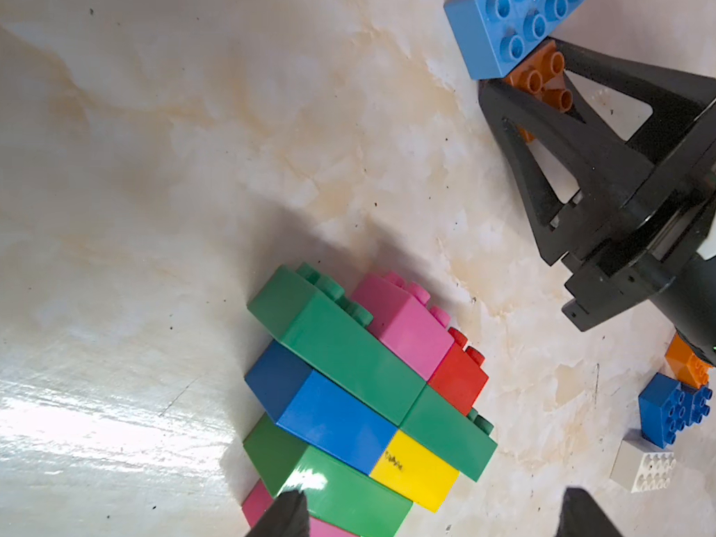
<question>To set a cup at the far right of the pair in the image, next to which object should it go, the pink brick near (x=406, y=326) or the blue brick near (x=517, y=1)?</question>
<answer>the blue brick</answer>
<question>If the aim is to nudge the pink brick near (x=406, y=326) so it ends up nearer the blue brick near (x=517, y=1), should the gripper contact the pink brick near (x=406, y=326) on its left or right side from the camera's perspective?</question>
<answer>left</answer>
